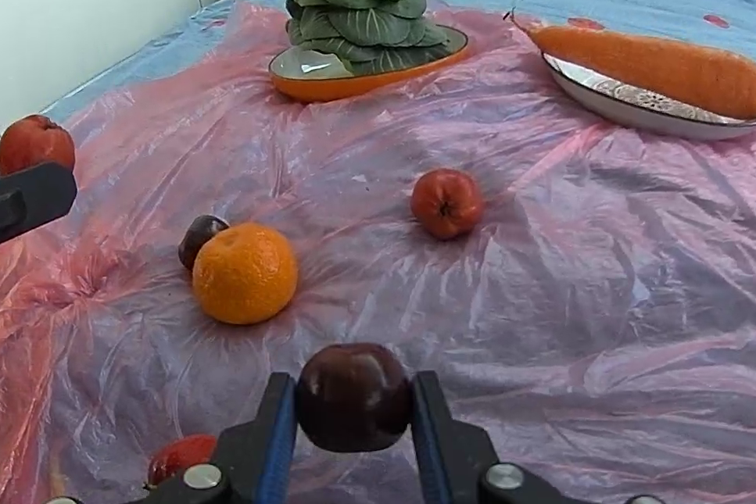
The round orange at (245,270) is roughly 4 cm across.
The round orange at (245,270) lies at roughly 19 cm from the camera.
